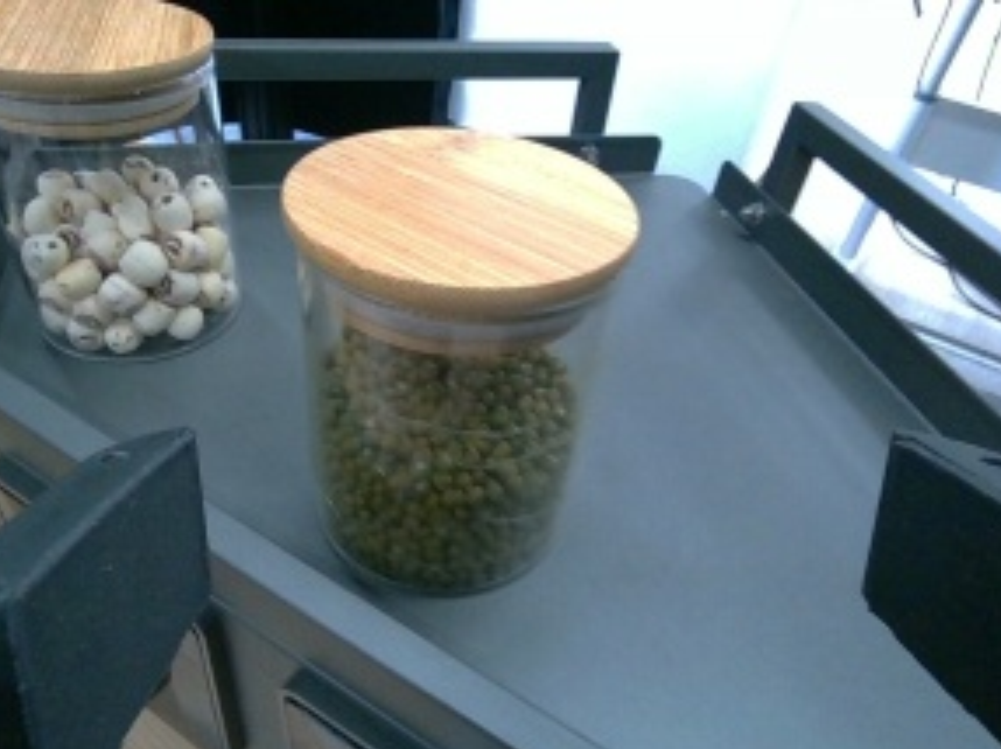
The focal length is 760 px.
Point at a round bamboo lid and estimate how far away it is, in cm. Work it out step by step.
Pixel: (467, 225)
Edges: (288, 225), (635, 225)
Apparent span = 635 - 288 = 347 px
True span ≈ 6.2 cm
Distance = focal length × true span / apparent span = 760 × 6.2 / 347 = 13.6 cm
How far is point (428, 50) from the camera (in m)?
0.30
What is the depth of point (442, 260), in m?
0.12
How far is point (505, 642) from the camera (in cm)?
17.3
